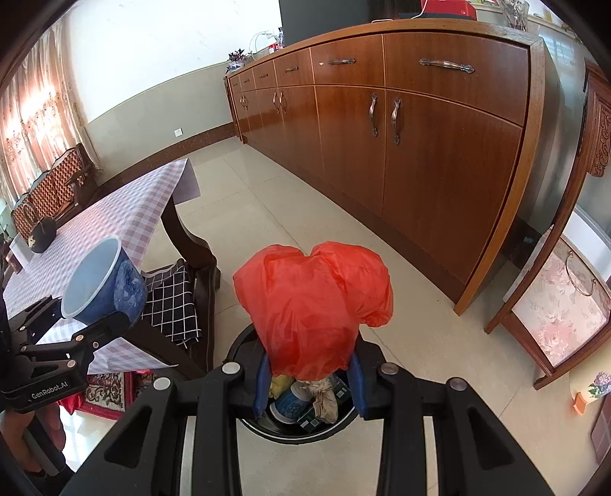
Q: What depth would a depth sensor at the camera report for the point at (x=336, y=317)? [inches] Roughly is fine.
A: 4 inches
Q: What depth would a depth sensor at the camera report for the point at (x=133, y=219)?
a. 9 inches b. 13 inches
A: b.
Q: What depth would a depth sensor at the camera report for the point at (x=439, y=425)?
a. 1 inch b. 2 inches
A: b.
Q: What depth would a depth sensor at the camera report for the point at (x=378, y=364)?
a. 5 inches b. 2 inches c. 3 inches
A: c.
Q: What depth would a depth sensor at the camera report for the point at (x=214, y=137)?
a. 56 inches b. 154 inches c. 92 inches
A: c.
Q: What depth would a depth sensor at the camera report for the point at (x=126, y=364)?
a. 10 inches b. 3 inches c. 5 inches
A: a.
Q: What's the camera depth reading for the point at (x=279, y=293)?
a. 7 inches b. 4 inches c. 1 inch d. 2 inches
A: b.
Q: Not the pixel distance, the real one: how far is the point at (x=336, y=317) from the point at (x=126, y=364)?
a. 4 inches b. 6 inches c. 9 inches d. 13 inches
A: d.
